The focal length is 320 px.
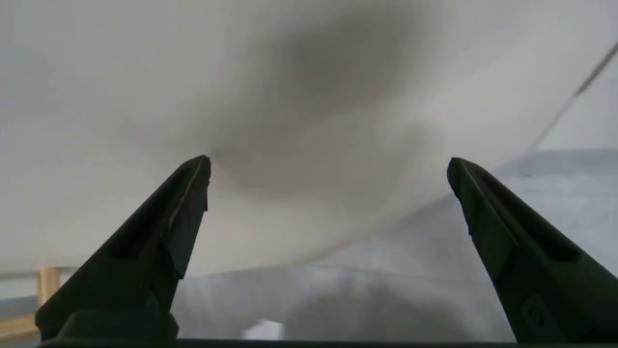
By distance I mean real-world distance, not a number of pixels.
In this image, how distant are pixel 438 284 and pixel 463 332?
0.306 ft

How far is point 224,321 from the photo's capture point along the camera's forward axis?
0.865 m

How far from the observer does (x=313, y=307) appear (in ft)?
2.480

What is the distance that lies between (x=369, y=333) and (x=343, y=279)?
0.122 meters

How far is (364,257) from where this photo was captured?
0.728 m

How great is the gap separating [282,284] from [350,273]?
0.603ft

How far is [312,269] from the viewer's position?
776 millimetres

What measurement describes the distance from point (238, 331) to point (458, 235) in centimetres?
60.1

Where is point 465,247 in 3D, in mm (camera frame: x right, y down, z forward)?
(320, 150, 641)

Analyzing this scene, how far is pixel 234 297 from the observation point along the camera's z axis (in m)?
0.863

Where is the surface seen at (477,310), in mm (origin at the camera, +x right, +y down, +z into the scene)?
(326, 263, 607)

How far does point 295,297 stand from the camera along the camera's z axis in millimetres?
781

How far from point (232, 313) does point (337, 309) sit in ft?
1.017

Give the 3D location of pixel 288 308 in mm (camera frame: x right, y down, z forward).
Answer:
(-49, 333, 784)

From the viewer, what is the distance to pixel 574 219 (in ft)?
1.879

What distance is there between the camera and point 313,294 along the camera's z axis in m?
0.763

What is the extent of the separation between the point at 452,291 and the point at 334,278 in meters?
0.254

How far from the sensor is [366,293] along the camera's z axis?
2.321 feet
